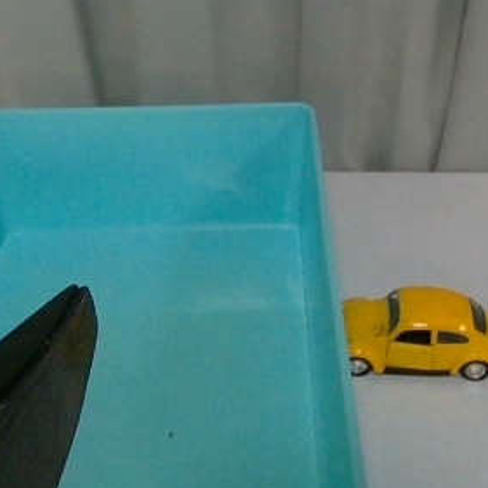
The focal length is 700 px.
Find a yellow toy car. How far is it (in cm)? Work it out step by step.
Position in the image: (435, 330)
Edges: (425, 372), (427, 287)
Size in pixels = sqrt((427 - 425)^2 + (372 - 287)^2) = 85 px
Real size: about 4.8 cm
Depth = focal length * real size / size in pixels = 700 * 4.8 / 85 = 39.5 cm
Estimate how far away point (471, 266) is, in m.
0.489
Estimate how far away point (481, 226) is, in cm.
52.9
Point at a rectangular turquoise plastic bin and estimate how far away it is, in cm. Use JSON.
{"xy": [216, 443], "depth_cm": 36.1}
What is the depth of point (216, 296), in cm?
45.5
